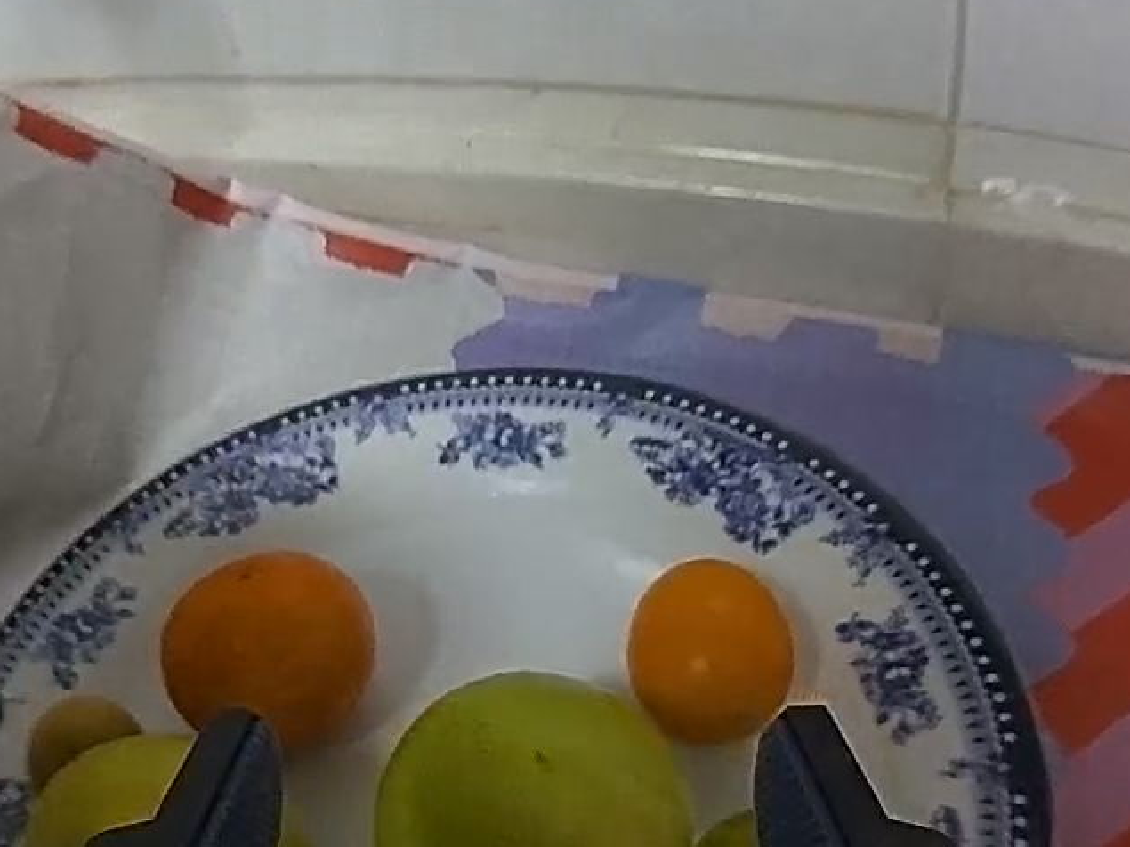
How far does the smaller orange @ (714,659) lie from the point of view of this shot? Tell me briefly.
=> The smaller orange @ (714,659) lies at roughly 7.5 in from the camera.
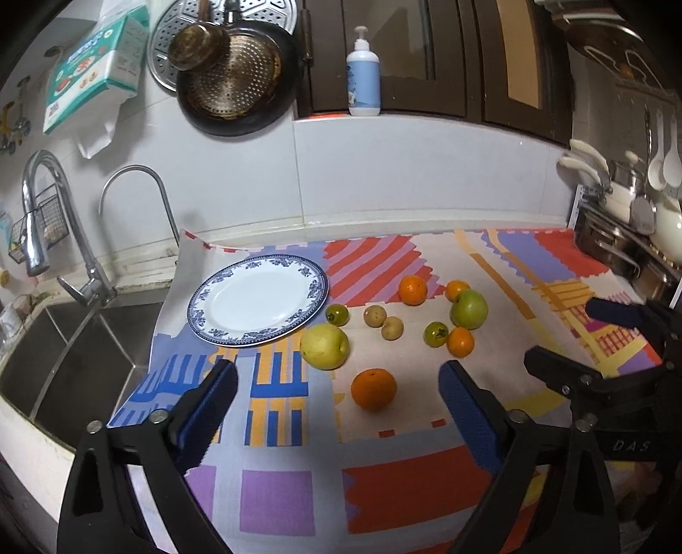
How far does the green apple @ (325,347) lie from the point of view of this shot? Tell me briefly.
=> The green apple @ (325,347) lies at roughly 10.0 in from the camera.
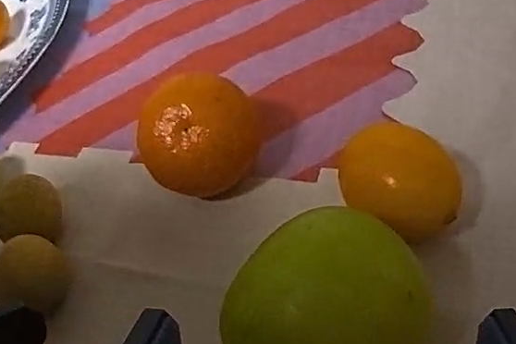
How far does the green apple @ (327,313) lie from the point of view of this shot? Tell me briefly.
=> The green apple @ (327,313) lies at roughly 4.4 in from the camera.
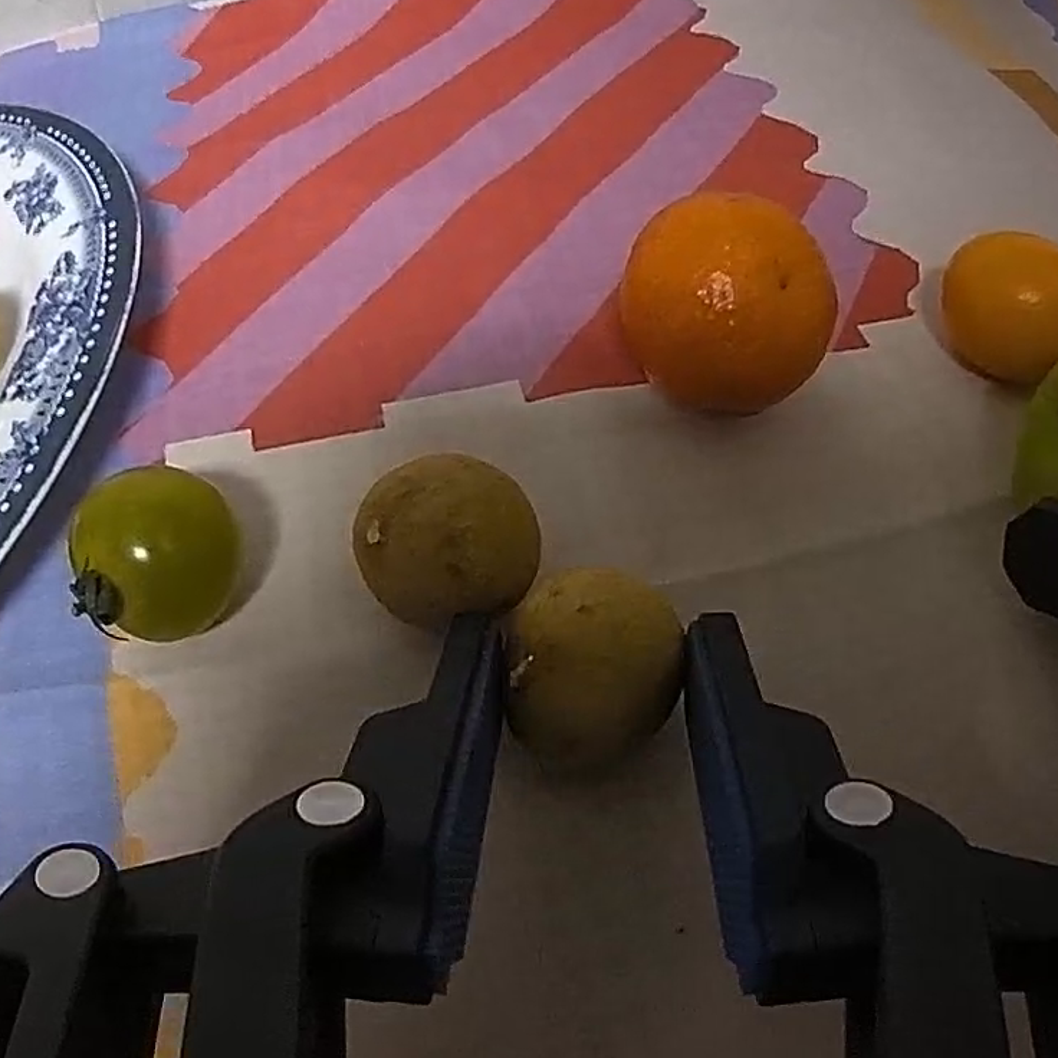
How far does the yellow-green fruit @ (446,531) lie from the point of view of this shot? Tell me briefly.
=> The yellow-green fruit @ (446,531) lies at roughly 4.9 in from the camera.
